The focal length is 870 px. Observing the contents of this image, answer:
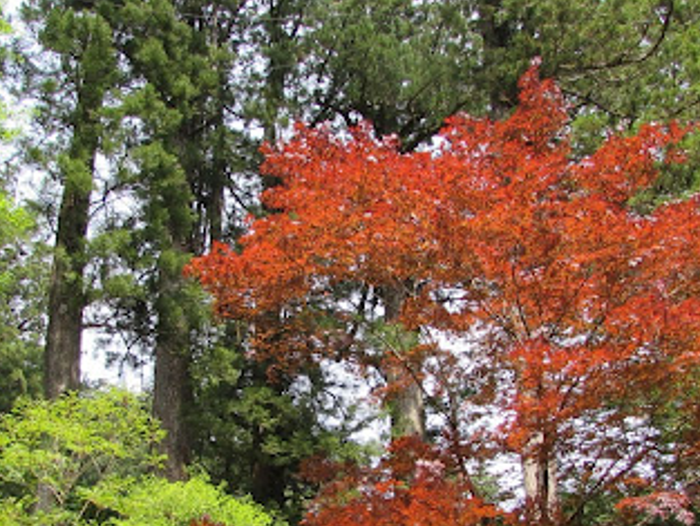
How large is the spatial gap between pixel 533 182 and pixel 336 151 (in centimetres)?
171

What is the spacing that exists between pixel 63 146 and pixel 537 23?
774 cm

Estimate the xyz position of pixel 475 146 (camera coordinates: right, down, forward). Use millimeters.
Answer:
(1040, -956, 7474)

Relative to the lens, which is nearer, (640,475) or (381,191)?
(640,475)

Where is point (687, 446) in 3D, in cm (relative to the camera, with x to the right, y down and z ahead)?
(211, 116, 545)

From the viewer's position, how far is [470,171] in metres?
6.71

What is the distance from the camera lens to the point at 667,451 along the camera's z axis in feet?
18.3

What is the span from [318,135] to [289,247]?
5.06 ft

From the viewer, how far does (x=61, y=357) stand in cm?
1206

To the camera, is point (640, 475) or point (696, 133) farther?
point (696, 133)

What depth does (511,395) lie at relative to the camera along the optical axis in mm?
6076

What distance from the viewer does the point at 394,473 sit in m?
5.99

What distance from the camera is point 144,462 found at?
441 inches

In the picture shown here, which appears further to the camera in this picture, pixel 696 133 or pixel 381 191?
pixel 696 133

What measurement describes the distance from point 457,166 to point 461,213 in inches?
17.0

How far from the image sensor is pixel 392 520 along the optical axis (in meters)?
5.47

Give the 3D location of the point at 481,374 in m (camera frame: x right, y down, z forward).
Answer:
(1.00, 0.86, 6.62)

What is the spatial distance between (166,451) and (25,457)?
4.40 meters

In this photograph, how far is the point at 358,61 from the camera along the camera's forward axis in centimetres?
1645

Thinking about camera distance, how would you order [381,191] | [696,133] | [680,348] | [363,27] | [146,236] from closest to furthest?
[680,348], [381,191], [696,133], [146,236], [363,27]

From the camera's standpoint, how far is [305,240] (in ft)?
21.5

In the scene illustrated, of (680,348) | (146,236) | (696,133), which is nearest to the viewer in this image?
(680,348)

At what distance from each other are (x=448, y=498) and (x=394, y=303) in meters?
3.31
